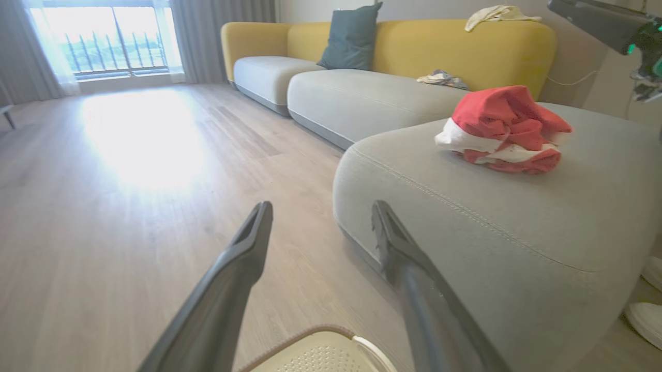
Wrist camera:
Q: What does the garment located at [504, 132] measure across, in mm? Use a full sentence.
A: From the image, the width of the garment located at [504, 132] is estimated at 189 millimetres.
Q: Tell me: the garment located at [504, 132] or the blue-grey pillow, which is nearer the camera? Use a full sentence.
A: Comparing how far the garment located at [504, 132] and the blue-grey pillow are from the camera, the nearer is the garment.
